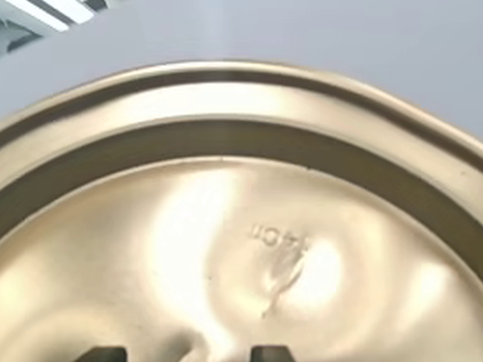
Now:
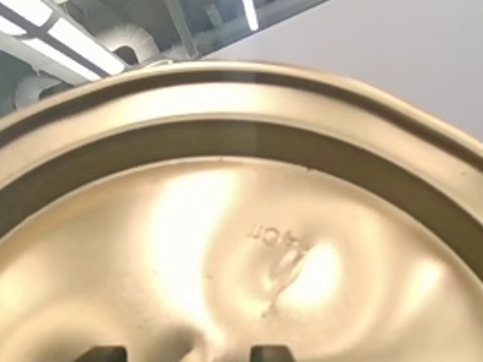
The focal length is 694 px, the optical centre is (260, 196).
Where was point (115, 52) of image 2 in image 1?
[85, 1]
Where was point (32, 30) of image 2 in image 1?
out of view
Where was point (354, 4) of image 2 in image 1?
out of view
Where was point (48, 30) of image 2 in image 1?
out of view
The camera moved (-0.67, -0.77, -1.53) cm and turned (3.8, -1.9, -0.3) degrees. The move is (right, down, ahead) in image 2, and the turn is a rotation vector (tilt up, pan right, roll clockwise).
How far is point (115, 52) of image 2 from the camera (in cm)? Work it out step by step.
In image 1: (85, 1)
Lens distortion: small
Corrected for the turn = (85, 1) rotated by (-3.8, 1.9, 0.3) degrees = (113, 50)
Disparity in x = 113 - 115 = -2 px, too small to triangulate
Depth by eye ≈ 289.2 cm
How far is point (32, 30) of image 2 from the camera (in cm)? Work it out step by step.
In image 1: out of view, so can't triangulate
Depth by eye ≈ 209.6 cm
